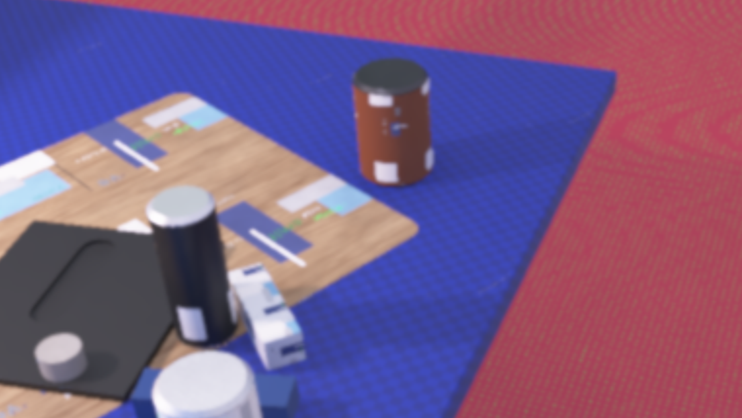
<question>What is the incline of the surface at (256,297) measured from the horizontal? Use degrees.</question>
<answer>0 degrees</answer>
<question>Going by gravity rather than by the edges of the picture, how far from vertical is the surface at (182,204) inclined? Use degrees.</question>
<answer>90 degrees</answer>
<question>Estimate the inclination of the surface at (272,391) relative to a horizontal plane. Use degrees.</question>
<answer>0 degrees</answer>
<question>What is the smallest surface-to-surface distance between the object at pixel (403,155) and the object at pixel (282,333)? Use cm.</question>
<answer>19 cm</answer>
